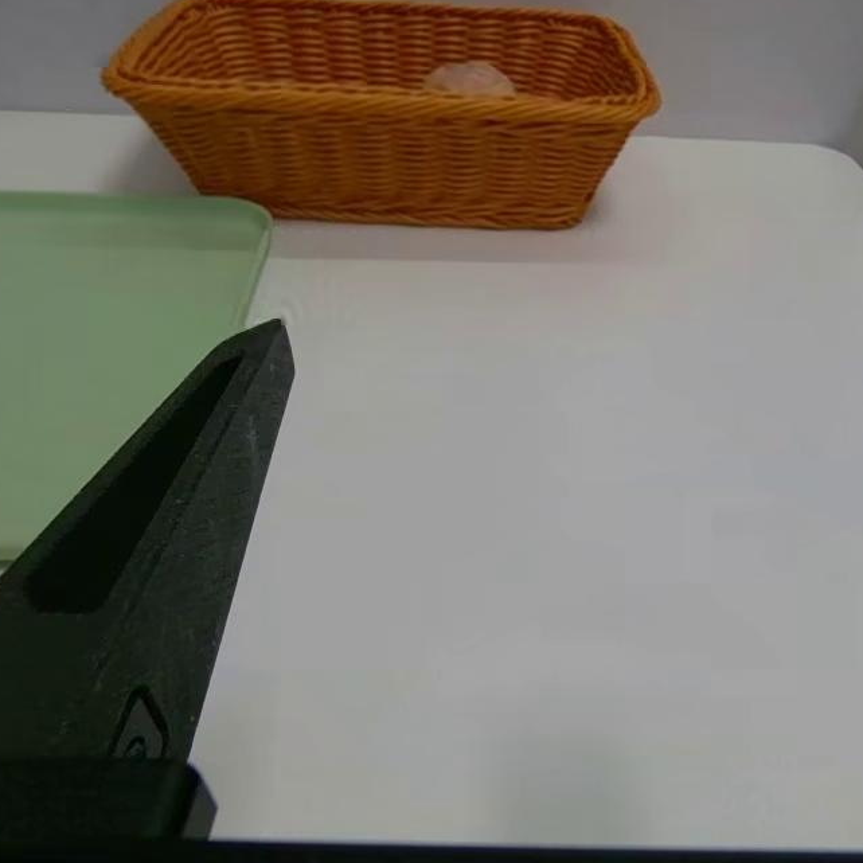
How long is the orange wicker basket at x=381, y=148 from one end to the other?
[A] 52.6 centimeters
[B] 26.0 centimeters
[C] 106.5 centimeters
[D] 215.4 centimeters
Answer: B
